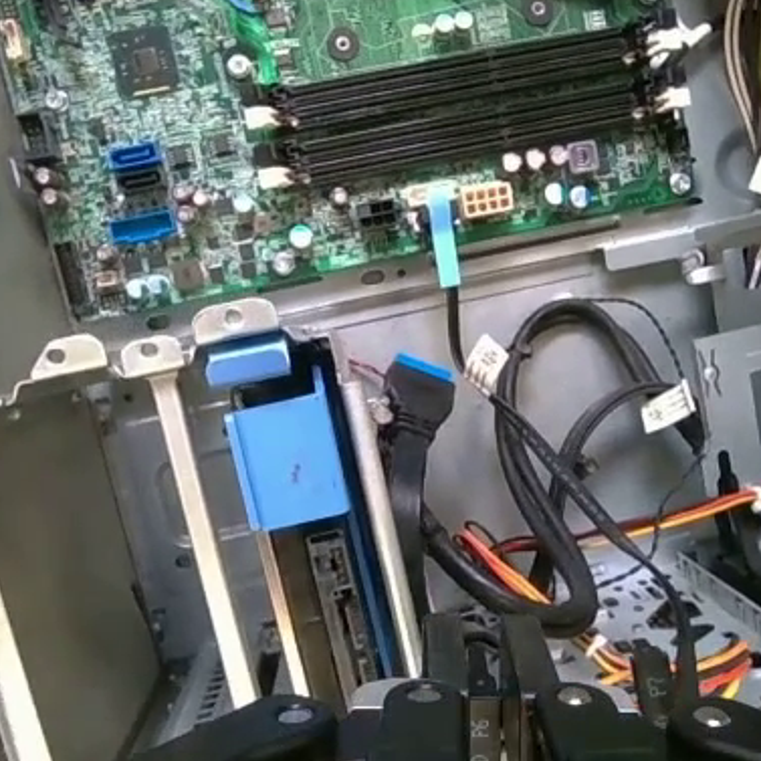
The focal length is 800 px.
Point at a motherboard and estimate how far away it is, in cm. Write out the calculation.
Pixel: (259, 110)
Edge pixels: (20, 125), (647, 63)
Size in the image = sqrt((647 - 20)**2 + (125 - 63)**2) = 630 px
Physical size ~ 23.0 cm
Distance = focal length * physical size / size in the image = 800 * 23.0 / 630 = 29.2 cm
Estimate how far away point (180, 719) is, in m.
0.255
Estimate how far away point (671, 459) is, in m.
0.338
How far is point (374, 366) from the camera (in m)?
0.319
